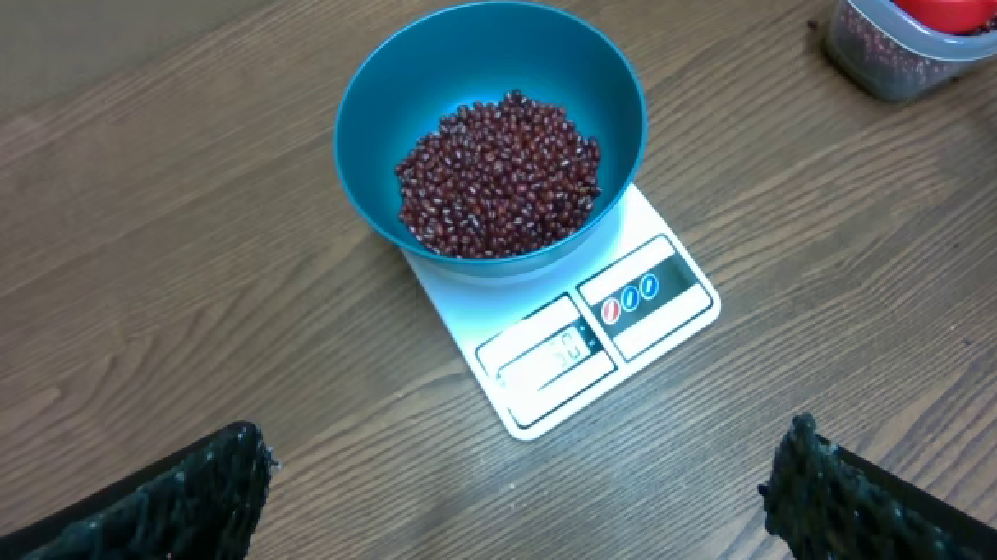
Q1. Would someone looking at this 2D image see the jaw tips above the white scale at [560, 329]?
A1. no

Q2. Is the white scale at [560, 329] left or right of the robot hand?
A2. right

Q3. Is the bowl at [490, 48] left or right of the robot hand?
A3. left

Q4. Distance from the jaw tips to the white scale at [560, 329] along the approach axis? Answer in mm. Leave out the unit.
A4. 203

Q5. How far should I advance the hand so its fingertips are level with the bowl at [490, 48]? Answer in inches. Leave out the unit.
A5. 11.6

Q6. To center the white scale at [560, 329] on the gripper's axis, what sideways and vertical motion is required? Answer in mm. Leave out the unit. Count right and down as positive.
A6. 21, 105

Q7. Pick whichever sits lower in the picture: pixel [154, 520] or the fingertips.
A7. pixel [154, 520]

